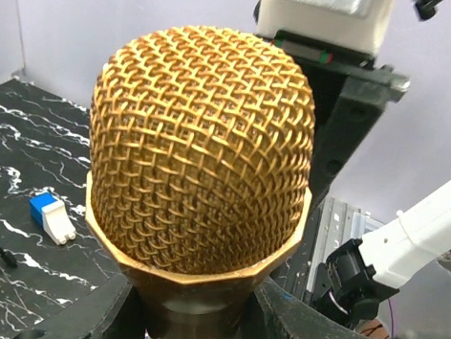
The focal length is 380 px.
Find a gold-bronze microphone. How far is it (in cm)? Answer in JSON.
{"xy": [202, 110], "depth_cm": 5.7}
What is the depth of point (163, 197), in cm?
6.1
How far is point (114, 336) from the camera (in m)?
0.079
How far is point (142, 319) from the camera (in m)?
0.114
